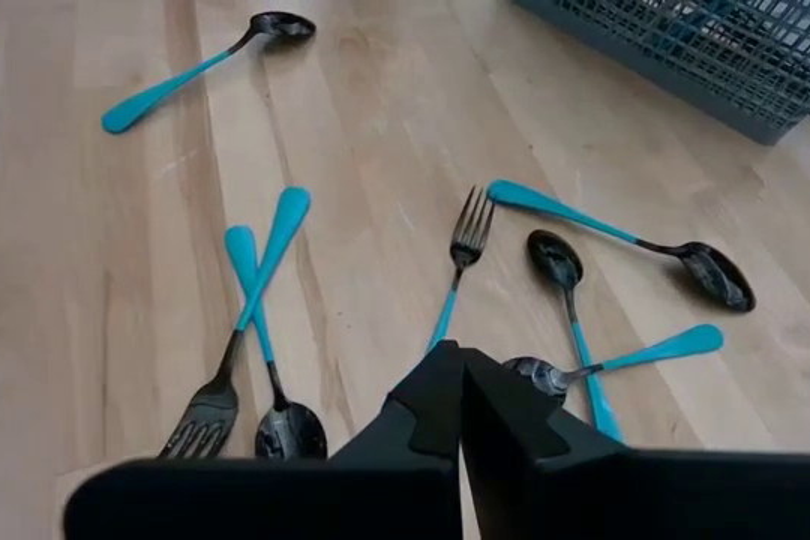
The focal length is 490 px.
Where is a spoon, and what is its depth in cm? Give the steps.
Position in the image: (720, 279)
Edge pixels: (507, 180), (751, 291)
Size in the image = √((751 - 507)² + (291 - 180)²) = 268 px
Actual size ≈ 18.3 cm
Depth = focal length · actual size / size in the image = 490 · 18.3 / 268 = 33.5 cm
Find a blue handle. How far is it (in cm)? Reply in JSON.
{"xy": [240, 240], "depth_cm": 30.5}
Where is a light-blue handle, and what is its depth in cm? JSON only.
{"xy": [123, 114], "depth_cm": 34.5}
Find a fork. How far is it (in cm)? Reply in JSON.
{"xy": [470, 231], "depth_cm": 33.2}
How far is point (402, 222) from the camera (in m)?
0.331
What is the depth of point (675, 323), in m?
0.317
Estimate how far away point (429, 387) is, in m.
0.078
